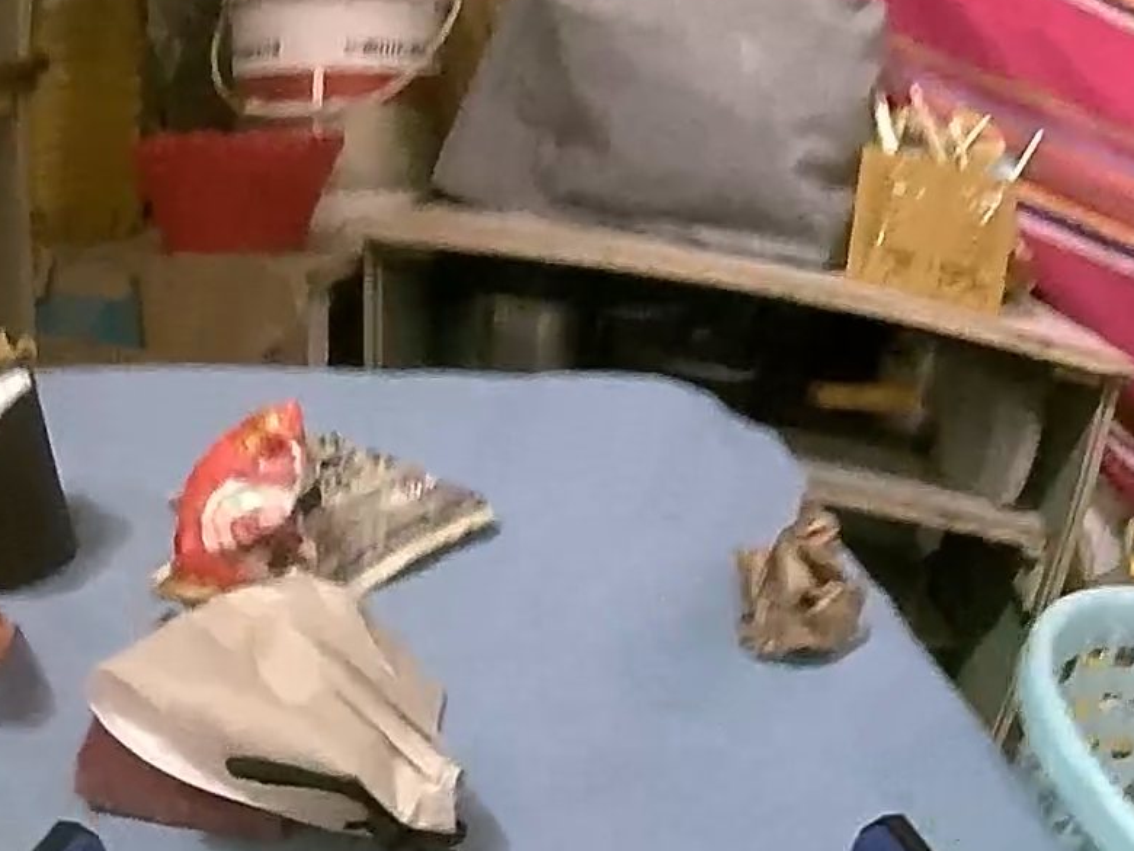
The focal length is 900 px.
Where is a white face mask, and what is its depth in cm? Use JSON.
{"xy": [298, 720], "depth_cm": 19.6}
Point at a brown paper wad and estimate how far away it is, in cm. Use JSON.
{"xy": [800, 582], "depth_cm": 28.2}
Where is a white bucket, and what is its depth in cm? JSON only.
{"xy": [335, 22], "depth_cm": 89.6}
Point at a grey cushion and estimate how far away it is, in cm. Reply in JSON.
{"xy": [676, 73], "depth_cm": 76.1}
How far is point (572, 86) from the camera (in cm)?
82.9
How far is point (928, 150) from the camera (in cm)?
69.1
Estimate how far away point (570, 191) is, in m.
0.914
